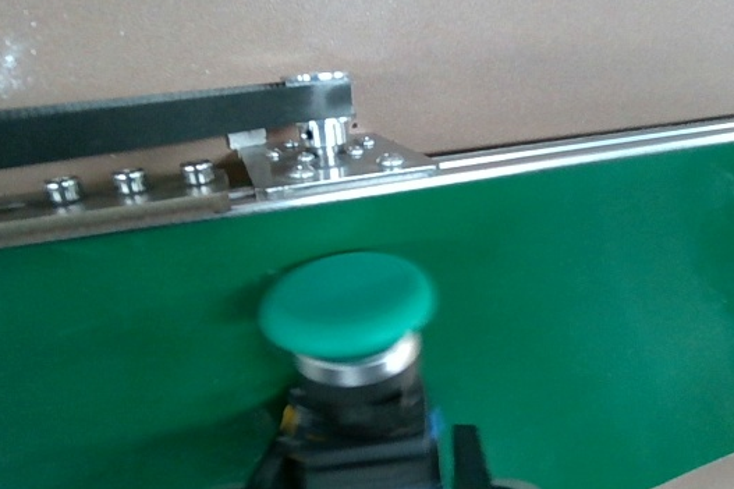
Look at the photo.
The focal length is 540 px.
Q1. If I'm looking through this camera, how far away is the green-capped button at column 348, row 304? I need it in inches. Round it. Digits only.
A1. 5

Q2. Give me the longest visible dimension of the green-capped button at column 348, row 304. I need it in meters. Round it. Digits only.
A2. 0.04

